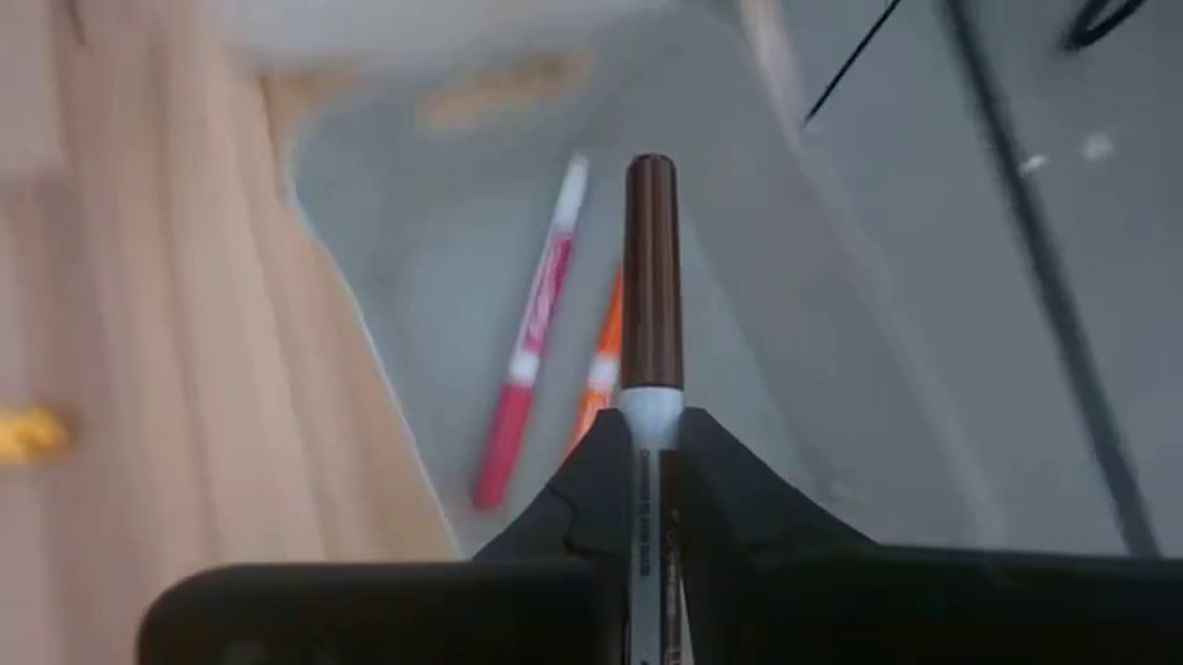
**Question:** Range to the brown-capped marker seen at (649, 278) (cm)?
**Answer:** 11.1 cm

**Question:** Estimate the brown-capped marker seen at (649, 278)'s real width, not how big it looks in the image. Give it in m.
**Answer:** 0.011 m

